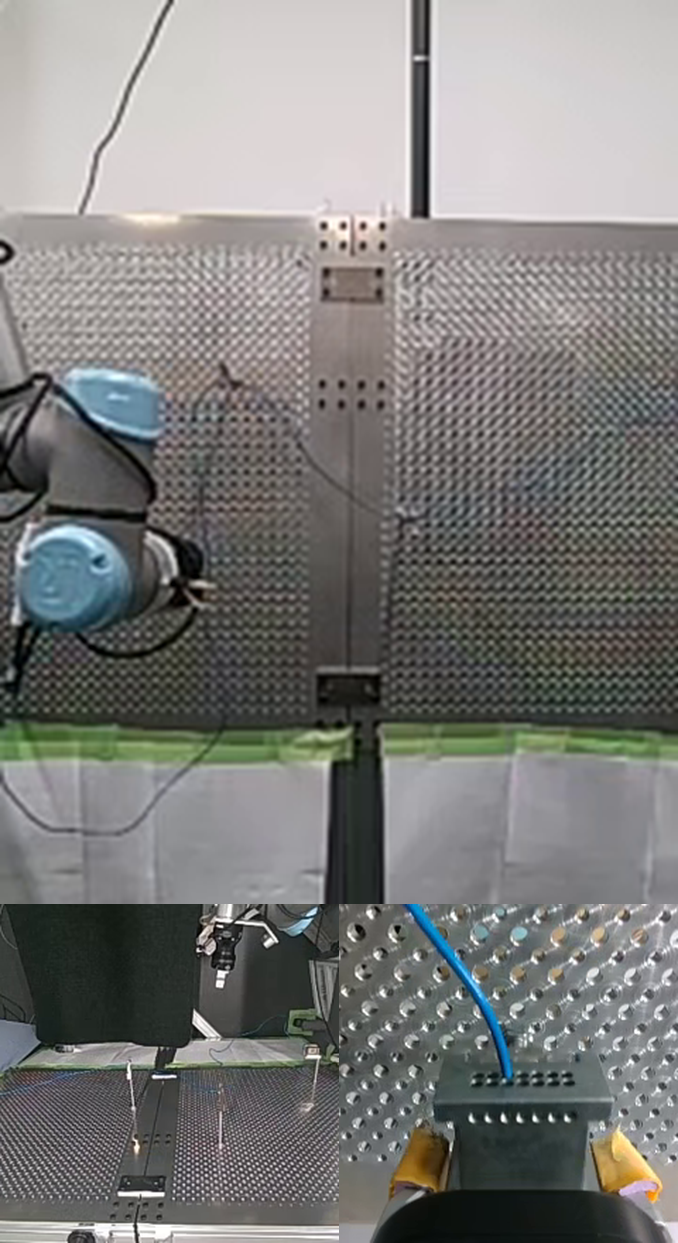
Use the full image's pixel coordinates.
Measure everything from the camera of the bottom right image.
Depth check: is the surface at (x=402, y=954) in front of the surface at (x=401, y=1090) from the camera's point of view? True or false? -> true
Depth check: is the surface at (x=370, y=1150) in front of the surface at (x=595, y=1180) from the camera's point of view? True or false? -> false
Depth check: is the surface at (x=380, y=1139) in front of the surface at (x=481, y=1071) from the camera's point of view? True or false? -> false
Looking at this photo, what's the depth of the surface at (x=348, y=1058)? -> Close to 25.1 cm.
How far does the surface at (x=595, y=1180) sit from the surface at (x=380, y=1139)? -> Best guess: 19.8 cm.
